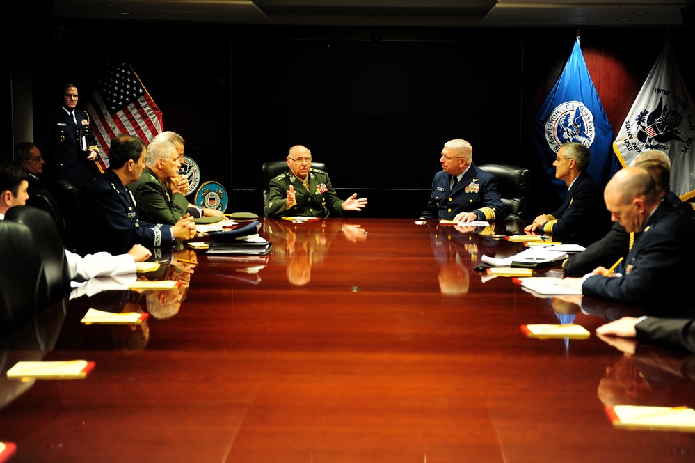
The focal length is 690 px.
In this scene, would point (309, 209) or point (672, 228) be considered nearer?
point (672, 228)

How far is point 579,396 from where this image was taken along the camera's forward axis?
4.42ft

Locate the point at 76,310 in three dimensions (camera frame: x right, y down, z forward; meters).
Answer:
(-0.80, 0.23, 2.04)

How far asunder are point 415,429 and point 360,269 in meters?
1.69

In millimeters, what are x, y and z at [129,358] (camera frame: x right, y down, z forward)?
(-495, 287, 1566)

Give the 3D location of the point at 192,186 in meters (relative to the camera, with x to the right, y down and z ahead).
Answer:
(-1.75, -0.51, 7.79)

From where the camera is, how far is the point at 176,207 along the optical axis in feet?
14.4

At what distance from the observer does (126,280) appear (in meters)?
2.50

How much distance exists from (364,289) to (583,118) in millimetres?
5795

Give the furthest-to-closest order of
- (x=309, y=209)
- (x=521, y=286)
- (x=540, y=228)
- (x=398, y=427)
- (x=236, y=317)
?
(x=309, y=209) > (x=540, y=228) > (x=521, y=286) > (x=236, y=317) > (x=398, y=427)

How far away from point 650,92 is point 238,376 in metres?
7.09

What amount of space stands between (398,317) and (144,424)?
3.11 feet

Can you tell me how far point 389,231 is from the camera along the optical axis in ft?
14.5

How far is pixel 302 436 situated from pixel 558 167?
4206 mm

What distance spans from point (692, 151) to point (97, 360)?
23.7 ft

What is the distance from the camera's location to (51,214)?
4.28 metres

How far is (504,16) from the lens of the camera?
6.94m

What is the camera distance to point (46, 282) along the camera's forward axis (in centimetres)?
223

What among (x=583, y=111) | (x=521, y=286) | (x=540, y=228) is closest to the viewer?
(x=521, y=286)

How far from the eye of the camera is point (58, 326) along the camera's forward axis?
1.86 meters

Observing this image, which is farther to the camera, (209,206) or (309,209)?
(209,206)

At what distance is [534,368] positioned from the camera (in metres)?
1.52

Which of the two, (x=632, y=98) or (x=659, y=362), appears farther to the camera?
(x=632, y=98)
